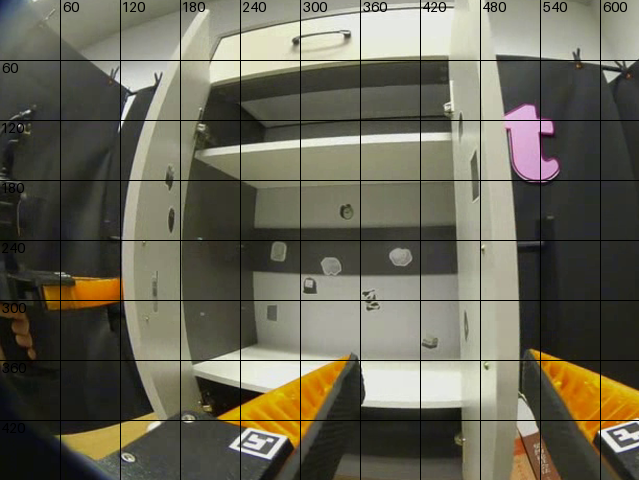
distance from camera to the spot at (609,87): 73 centimeters
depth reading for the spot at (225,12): 181 centimeters
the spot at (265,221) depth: 84 centimeters
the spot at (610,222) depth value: 70 centimeters
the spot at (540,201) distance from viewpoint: 80 centimeters
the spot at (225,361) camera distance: 64 centimeters
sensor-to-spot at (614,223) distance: 69 centimeters
